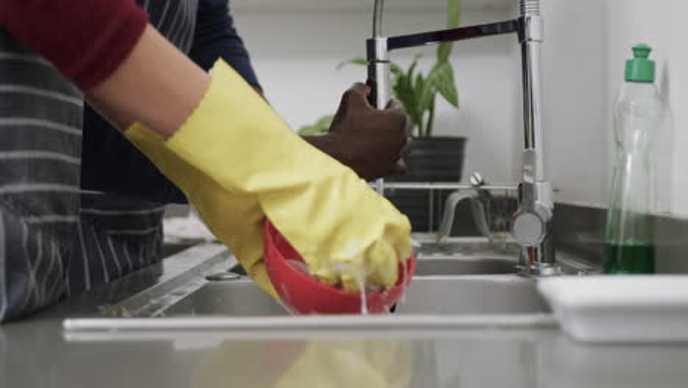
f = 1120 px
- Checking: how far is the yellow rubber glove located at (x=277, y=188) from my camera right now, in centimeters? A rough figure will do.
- The depth is 91 centimeters.
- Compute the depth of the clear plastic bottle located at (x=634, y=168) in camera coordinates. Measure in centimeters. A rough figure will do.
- Somewhere near 123 centimeters.
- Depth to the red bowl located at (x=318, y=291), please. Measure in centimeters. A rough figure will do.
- Approximately 91 centimeters.
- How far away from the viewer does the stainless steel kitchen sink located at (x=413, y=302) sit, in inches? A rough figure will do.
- It's roughly 53 inches from the lens.
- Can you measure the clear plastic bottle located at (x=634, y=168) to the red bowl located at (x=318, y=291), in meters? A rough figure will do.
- About 0.48 meters, straight-line.
